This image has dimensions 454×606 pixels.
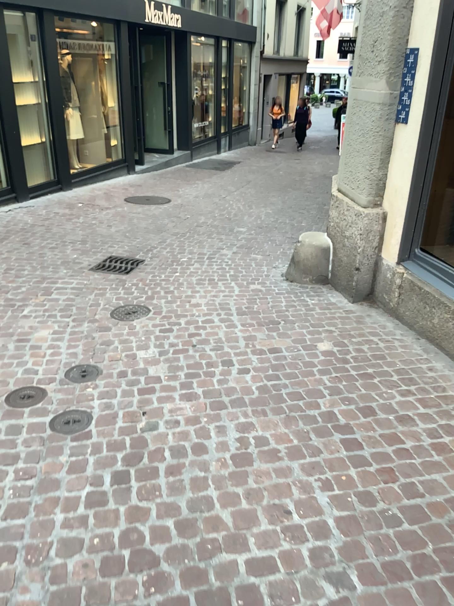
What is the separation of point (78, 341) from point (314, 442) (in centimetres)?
172

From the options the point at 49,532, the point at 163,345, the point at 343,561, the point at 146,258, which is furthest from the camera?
the point at 146,258

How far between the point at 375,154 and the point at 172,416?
7.64ft

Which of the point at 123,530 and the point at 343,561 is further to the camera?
the point at 123,530

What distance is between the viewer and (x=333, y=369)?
2938 mm

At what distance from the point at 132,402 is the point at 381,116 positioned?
2494mm

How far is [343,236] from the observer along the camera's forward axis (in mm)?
4016

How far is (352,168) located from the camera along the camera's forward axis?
3861mm

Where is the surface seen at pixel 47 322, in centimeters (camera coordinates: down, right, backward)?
(18, -125, -356)

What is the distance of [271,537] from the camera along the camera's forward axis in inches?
71.1

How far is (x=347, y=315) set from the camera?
367 centimetres

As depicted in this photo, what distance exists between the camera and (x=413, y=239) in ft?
11.3

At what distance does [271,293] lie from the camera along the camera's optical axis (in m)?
4.08

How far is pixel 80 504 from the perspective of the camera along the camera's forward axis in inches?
77.1

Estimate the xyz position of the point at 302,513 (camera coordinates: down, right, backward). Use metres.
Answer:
(0.82, 0.29, -1.91)

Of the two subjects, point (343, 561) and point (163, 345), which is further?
point (163, 345)

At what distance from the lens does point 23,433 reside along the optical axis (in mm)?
2373

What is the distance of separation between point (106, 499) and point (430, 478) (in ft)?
4.30

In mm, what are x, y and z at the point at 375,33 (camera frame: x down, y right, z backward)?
(-1739, 992, -3354)

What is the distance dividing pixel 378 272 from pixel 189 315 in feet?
4.73

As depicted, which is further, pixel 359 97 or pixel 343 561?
pixel 359 97

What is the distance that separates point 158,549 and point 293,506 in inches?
20.8

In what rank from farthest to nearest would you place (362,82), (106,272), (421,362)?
(106,272), (362,82), (421,362)
